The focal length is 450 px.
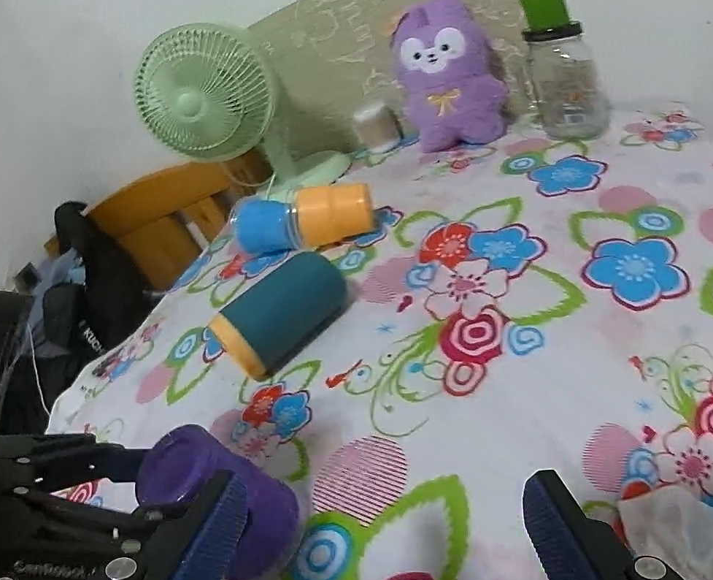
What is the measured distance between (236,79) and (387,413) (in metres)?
0.47

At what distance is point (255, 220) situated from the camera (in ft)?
1.69

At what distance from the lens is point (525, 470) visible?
0.20 metres

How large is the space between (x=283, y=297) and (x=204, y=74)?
1.207 feet

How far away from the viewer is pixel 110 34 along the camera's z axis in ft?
2.41

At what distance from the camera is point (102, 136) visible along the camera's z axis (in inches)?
36.44

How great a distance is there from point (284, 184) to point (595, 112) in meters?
0.47

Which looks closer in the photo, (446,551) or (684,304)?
(446,551)

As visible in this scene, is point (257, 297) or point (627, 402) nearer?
point (627, 402)

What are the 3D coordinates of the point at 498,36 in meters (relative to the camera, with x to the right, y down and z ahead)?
(0.193, -0.372, 0.550)

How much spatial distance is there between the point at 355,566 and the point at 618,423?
0.16m

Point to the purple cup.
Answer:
[256, 517]

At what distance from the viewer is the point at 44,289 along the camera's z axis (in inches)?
49.19

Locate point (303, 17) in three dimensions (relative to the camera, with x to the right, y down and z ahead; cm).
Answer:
(-8.9, -44.4, 62.9)

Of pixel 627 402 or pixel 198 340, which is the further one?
pixel 198 340

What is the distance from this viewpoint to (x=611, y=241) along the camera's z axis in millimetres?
309

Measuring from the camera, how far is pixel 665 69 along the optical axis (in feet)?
1.54

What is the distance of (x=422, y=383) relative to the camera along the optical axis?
0.28 meters
